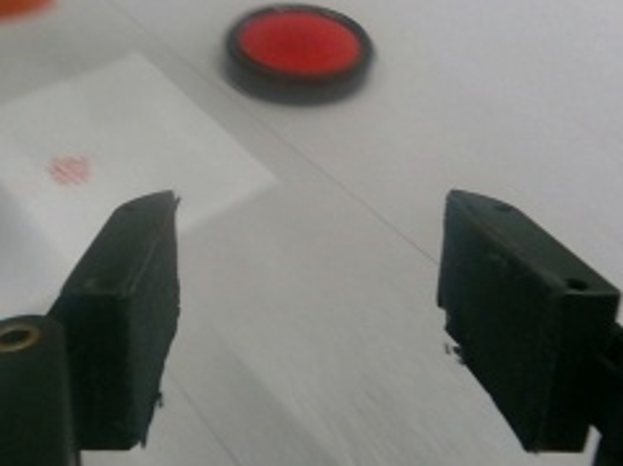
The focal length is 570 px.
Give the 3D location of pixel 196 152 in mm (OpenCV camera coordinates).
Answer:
(-45, -32, 218)

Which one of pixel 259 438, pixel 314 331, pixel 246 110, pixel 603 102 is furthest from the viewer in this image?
pixel 603 102

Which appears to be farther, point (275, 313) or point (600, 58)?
point (600, 58)

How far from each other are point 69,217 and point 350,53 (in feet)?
0.466

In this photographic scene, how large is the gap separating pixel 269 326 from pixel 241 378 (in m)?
0.019

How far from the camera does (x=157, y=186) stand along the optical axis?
0.204m

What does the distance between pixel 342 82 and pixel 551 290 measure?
0.603 ft

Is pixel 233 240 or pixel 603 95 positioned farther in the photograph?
pixel 603 95

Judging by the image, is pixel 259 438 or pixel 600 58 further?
pixel 600 58

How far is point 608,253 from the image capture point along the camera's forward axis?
0.206 meters

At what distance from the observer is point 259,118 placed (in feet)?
0.772

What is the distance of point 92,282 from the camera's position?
70mm

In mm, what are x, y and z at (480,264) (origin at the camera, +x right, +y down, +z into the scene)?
(26, 5, 89)

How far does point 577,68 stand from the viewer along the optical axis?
0.286 m

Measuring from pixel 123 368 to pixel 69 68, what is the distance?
0.214 metres

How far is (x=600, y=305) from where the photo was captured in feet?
0.238

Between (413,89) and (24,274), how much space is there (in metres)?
0.180

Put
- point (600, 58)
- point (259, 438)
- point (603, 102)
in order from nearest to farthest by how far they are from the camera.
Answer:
point (259, 438) < point (603, 102) < point (600, 58)

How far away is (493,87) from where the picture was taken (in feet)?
0.881

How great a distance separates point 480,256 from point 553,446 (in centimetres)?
2.7

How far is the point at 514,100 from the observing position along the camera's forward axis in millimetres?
263

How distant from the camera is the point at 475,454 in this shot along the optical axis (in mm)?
154

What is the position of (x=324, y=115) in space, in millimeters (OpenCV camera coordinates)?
(5, -50, 241)
